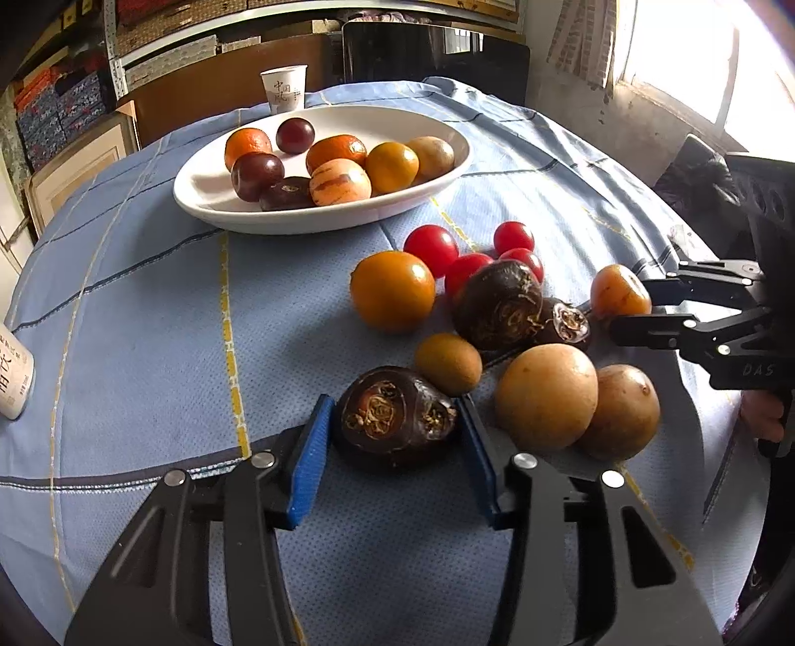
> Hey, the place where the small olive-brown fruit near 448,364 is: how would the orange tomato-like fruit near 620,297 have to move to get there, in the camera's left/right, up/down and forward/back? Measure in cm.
left: 10.1 / down: 3.1 / back: 1.4
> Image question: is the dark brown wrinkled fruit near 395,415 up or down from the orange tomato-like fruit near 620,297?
down
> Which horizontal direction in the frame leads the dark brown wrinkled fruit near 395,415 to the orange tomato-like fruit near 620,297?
right
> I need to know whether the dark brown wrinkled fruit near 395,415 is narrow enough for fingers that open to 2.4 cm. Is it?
no
